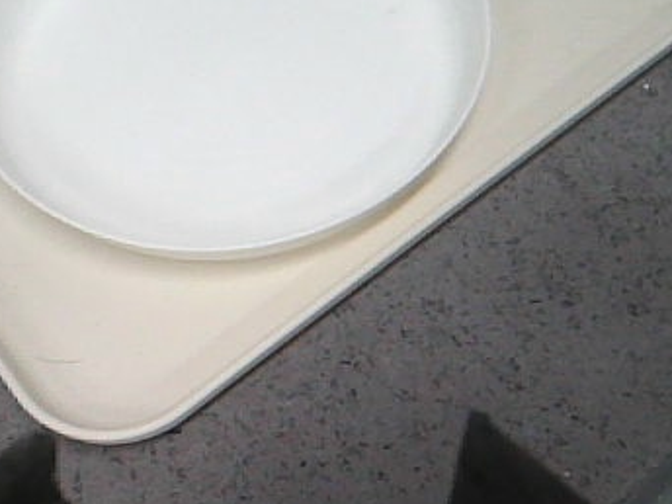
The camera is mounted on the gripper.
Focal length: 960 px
Input: Pick the nearer of pixel (276, 77) and pixel (295, 430).
Output: pixel (295, 430)
Input: Pixel (665, 10) farther than pixel (616, 415) by (meters)? Number only.
Output: 0.080
Input: What depth would a depth sensor at the camera report for pixel (81, 61) (meters)? Number only.
Output: 0.346
Input: Report the depth value at pixel (67, 364). Report lengths in meters. Number only.
Output: 0.286
Input: From this vantage point, how far off is pixel (381, 104) (meters)? Number only.
Output: 0.333
Input: Now find how far pixel (665, 10) is from pixel (276, 77). Report lengths in meters. Number only.
Output: 0.142
Input: I'd like to know the distance between pixel (381, 104) and pixel (295, 430). Report lengths in meters. Number only.
Output: 0.121
Input: Estimate the real-world distance between pixel (81, 61) and pixel (67, 364). Report lengths in meters. Number only.
Output: 0.120
